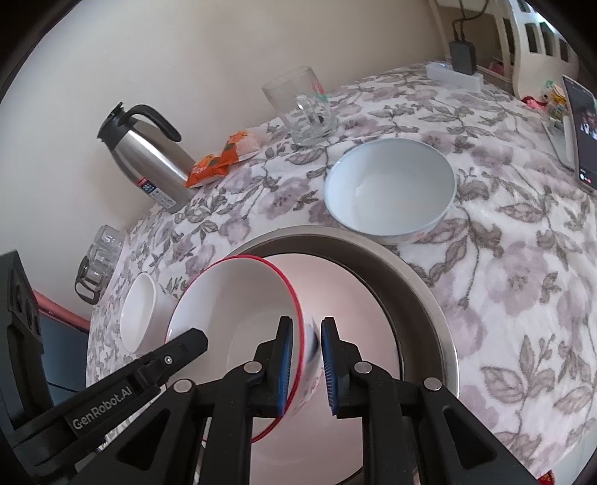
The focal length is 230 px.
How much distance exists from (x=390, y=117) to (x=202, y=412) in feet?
1.25

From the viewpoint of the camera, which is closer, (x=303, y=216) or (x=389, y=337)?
(x=389, y=337)

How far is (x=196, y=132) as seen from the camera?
44.4 centimetres

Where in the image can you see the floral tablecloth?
[504, 261]

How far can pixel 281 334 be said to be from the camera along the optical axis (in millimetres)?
99

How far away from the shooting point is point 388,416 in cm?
5.2

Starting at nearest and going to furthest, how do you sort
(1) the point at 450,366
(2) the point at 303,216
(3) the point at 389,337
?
(1) the point at 450,366 → (3) the point at 389,337 → (2) the point at 303,216

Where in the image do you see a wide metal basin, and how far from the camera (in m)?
(422,299), 0.112 m

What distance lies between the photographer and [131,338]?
0.25m

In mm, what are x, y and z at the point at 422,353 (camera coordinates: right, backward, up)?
(62, -100, -47)

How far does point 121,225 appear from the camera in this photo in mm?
591

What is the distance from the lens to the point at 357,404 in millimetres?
64

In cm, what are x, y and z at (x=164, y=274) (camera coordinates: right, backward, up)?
(-24.5, -35.3, -1.9)

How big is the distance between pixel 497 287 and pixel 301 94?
31.6cm

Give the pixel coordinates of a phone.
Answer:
(582, 130)

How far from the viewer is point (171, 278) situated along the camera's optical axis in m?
0.34

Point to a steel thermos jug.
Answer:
(146, 149)

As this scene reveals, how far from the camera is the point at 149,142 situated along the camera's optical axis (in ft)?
1.07

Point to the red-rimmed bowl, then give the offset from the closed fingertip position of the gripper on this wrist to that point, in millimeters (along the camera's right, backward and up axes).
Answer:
(239, 317), offset (-50, -42, -6)

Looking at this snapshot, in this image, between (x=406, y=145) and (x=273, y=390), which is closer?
(x=273, y=390)

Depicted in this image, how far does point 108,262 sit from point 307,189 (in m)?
0.61

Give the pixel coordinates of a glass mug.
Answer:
(302,108)

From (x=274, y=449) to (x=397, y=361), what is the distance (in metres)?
0.11
